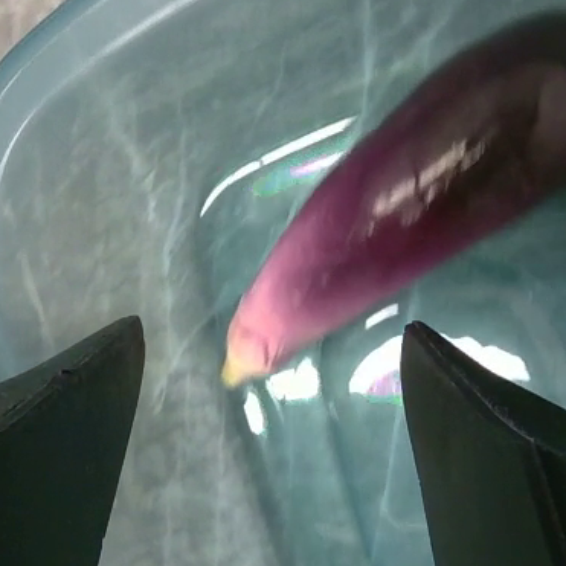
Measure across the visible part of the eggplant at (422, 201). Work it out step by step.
Real span ≈ 3.9 cm
Edge pixels: (376, 128), (455, 253)
Span in pixels = √((455 - 376)² + (253 - 128)²) = 148 px
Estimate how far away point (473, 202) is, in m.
0.149
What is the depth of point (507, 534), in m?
0.074
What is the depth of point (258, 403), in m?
0.247
